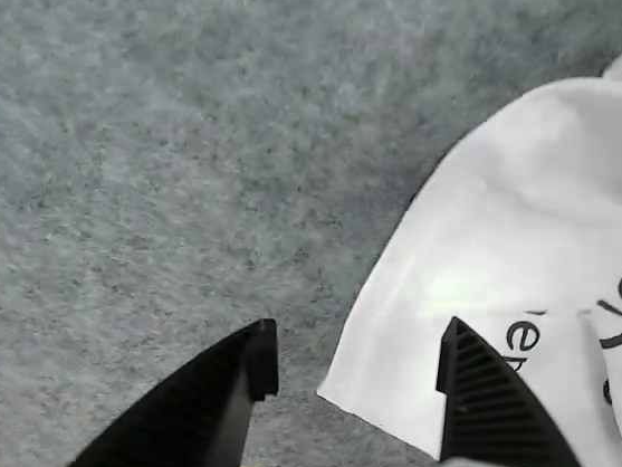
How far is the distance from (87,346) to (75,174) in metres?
0.077

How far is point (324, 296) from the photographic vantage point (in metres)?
0.186

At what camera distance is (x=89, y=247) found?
0.172 meters

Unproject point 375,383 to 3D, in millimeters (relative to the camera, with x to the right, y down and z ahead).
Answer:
(25, 58, 196)

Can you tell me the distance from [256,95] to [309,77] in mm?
16

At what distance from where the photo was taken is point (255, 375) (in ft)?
0.369

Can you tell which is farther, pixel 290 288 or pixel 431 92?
pixel 290 288

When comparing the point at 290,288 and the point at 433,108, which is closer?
the point at 433,108

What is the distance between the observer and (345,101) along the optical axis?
0.479 feet

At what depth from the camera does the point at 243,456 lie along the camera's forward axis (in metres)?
0.240

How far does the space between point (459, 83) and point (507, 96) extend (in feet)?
0.048

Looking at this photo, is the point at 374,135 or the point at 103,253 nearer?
the point at 374,135

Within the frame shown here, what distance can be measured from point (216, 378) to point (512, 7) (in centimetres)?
11.6

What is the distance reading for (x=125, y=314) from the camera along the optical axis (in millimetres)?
190

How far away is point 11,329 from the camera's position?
192mm

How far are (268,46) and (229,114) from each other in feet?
0.073

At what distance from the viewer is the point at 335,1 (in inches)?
5.16

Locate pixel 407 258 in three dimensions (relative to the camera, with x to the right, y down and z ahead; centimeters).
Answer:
(3.2, 0.8, 17.1)

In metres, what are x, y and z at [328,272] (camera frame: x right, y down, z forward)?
(0.006, 0.014, 0.180)

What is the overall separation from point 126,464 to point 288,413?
15.1 cm

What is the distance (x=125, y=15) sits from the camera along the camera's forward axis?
0.433 ft
